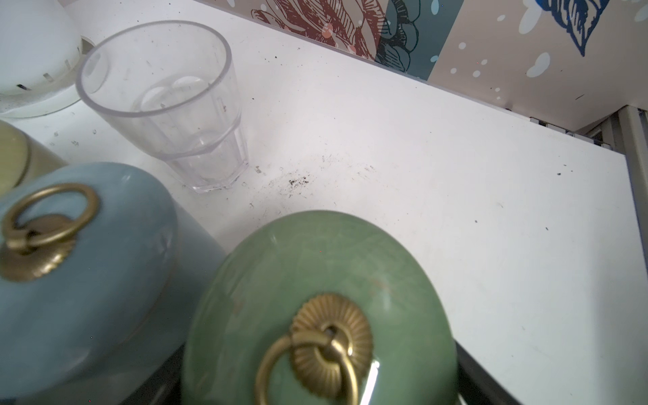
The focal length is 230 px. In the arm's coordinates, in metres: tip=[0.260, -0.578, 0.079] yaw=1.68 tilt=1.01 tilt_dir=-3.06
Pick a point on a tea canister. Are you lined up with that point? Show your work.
Tea canister: at (354, 317)
Where the gripper would land if lowered straight down: (320, 326)
Error right in the image: about 0.008 m
Error up in the image: about 0.000 m
Image right, in the arm's axes = (cos(yaw), sin(yaw)) = (cos(1.68), sin(1.68)) = (-0.109, 0.994)
Image up, in the arm's axes = (-sin(yaw), cos(yaw)) = (-0.994, -0.109)
Move = error right * image right + error up * image up = 0.008 * (-0.109, 0.994) + 0.000 * (-0.994, -0.109) = (-0.001, 0.008) m
New position = tip + move = (0.260, -0.578) + (-0.001, 0.008) = (0.259, -0.570) m
Distance to move = sqrt((-0.001)^2 + 0.008^2) = 0.008 m
Lined up (within 0.02 m)? 0.008 < 0.02, so yes
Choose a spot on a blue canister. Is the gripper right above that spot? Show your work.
Blue canister: at (111, 262)
Where the gripper would land if lowered straight down: (320, 326)
Error right in the image: about -0.073 m
Error up in the image: about 0.017 m
Image right, in the arm's axes = (cos(yaw), sin(yaw)) = (cos(1.68), sin(1.68)) = (-0.109, 0.994)
Image up, in the arm's axes = (-sin(yaw), cos(yaw)) = (-0.994, -0.109)
Move = error right * image right + error up * image up = -0.073 * (-0.109, 0.994) + 0.017 * (-0.994, -0.109) = (-0.009, -0.074) m
New position = tip + move = (0.260, -0.578) + (-0.009, -0.074) = (0.251, -0.652) m
Distance to move = sqrt((-0.009)^2 + (-0.074)^2) = 0.075 m
Lined up (within 0.02 m)? 0.075 >= 0.02, so no
